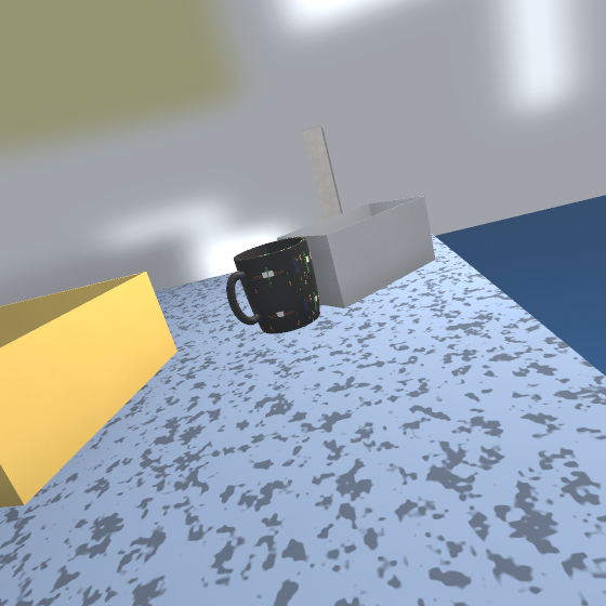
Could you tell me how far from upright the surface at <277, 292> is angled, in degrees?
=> 3
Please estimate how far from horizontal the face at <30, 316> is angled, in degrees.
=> 90
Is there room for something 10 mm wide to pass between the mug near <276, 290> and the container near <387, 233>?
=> No
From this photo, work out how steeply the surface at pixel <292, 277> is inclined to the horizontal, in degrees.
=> 88
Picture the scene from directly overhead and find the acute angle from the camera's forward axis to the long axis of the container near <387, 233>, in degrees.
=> 57
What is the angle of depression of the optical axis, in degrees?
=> 17
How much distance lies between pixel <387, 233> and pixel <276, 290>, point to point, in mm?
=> 181
